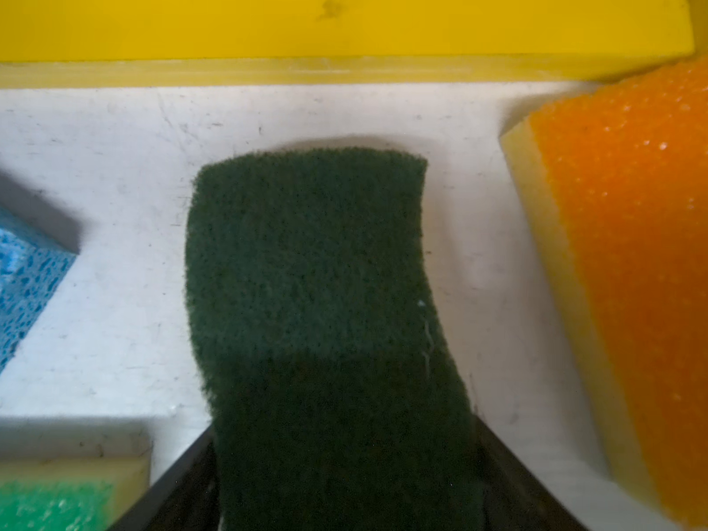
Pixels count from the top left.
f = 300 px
The camera sees the surface at (x=392, y=115) at a depth of 0.105m.
The scene depth at the dark-green wavy sponge at (x=310, y=275) is 0.078m.
The dark-green wavy sponge at (x=310, y=275) and the surface at (x=576, y=232) are 0.075m apart.
The distance from the camera to the surface at (x=191, y=261) comes out to 0.080m.
Measured from the camera, the surface at (x=36, y=424) is 0.096m away.
The Euclidean distance from the surface at (x=191, y=261) to the surface at (x=615, y=387) measures 0.122m.
The surface at (x=576, y=232) has a depth from the camera of 0.085m.
Relative to the camera, the surface at (x=52, y=248) sits at a depth of 0.092m.
